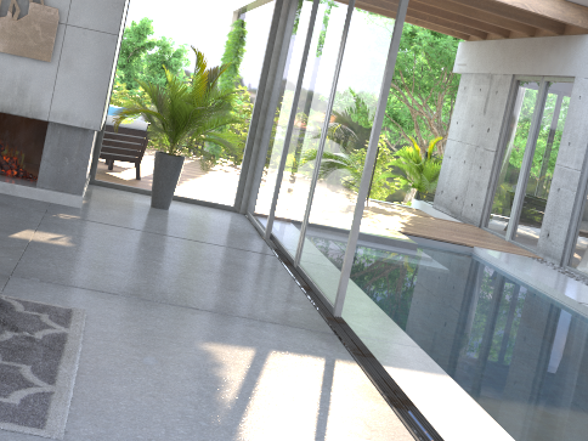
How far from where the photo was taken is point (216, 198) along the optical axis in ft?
41.7

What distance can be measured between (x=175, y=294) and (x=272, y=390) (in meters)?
1.96

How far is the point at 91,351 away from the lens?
5.49m

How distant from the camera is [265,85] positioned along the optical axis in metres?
12.6

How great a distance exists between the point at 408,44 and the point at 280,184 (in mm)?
12333

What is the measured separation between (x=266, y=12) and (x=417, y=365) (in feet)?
21.8

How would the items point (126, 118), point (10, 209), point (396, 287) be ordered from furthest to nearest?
point (126, 118)
point (396, 287)
point (10, 209)

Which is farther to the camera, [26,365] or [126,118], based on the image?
[126,118]

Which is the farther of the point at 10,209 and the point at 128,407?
the point at 10,209

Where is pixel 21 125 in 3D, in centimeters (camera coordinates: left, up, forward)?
(313, 109, 1217)

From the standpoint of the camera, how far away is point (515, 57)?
1704 cm

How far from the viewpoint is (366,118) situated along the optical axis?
7924 mm

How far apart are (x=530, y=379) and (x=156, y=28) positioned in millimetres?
6690

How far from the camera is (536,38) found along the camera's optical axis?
53.6 feet

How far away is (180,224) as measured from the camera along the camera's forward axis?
1074cm

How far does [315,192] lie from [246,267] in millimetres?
906

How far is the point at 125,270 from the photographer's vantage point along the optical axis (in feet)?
25.6

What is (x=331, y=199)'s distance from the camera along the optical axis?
339 inches

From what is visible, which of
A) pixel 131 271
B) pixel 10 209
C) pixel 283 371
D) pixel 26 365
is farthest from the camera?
pixel 10 209

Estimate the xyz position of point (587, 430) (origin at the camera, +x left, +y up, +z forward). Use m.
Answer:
(-1.68, -1.20, 6.40)

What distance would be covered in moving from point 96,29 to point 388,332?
4.40 m

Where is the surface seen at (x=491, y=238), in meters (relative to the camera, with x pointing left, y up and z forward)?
(-2.85, -0.25, 15.88)
